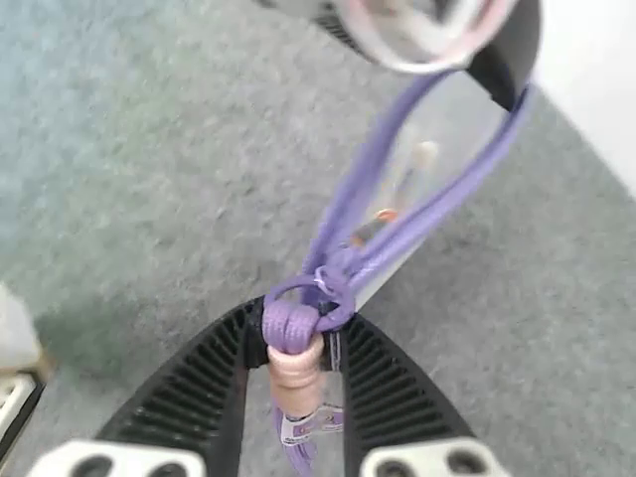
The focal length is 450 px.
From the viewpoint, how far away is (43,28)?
1.211 ft

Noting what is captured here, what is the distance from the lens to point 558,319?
0.385 meters

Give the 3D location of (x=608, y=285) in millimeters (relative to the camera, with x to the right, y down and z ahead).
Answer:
(255, 42, 408)

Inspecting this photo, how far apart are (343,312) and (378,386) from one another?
0.086 feet

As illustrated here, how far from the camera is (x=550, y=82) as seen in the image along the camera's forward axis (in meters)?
0.464

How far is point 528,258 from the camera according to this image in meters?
0.399

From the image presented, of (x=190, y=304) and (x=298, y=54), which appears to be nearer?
(x=190, y=304)

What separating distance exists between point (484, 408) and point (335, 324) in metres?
0.282

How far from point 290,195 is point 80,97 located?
0.595 ft

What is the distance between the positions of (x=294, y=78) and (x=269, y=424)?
0.291 meters

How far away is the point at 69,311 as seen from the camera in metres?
0.302

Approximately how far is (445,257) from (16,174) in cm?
33.6

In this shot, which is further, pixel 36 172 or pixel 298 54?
pixel 298 54

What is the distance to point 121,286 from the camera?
1.033 feet

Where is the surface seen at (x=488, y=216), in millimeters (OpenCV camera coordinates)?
(145, -21, 404)

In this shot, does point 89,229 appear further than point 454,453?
Yes

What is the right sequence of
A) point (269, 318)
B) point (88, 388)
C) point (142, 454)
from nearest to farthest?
point (142, 454) < point (269, 318) < point (88, 388)

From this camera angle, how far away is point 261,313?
0.117m

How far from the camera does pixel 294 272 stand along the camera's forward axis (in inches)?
13.62

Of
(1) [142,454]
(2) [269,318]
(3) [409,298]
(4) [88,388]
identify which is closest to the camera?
(1) [142,454]

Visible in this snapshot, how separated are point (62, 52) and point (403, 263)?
0.328 meters

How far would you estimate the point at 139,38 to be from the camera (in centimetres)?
38.5

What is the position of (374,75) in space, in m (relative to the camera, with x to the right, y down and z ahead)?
(0.045, -0.157, 0.429)
